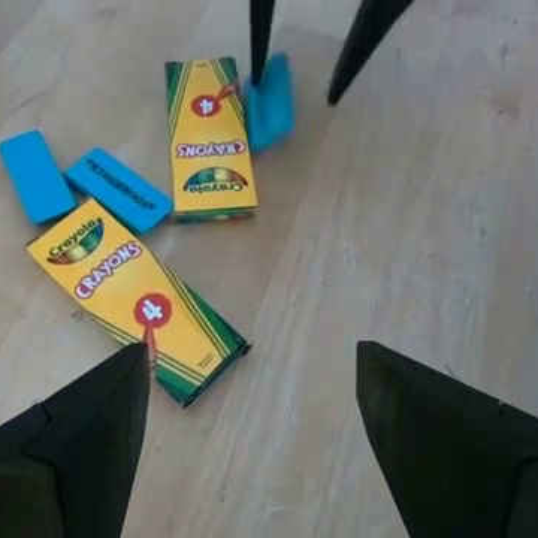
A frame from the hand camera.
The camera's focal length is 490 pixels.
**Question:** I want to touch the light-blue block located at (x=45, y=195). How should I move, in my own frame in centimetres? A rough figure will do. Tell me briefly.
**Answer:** 8cm left, 1cm up and 12cm forward, relative to the hand.

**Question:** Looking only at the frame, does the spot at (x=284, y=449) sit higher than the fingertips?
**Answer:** No.

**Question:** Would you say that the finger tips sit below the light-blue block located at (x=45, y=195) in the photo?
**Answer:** Yes.

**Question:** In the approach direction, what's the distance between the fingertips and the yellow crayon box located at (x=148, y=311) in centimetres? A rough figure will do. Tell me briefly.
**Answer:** About 8cm.

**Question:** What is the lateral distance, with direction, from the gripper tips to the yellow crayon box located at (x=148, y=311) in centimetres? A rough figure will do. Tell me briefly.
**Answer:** 3cm left, roughly.

